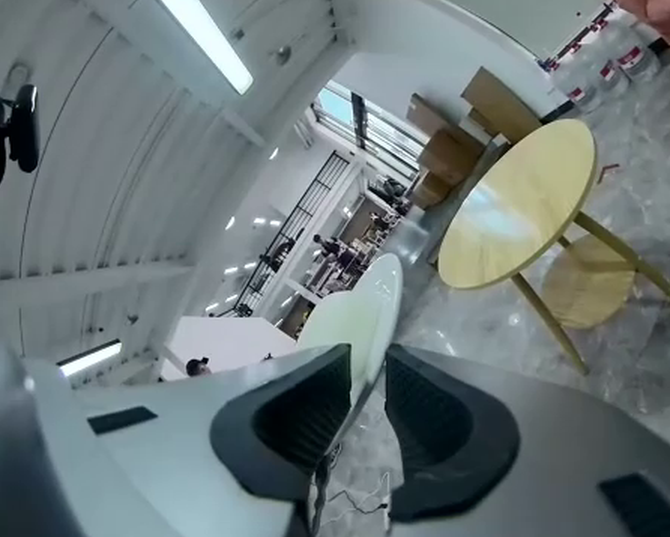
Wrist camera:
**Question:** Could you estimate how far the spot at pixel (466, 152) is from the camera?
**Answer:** 2.43 m

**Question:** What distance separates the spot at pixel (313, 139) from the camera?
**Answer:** 5.46 m

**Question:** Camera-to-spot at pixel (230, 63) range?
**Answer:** 1.20 m

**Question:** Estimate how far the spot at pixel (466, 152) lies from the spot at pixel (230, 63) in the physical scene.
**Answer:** 2.79 m

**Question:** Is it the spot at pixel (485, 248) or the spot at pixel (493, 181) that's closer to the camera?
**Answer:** The spot at pixel (485, 248)

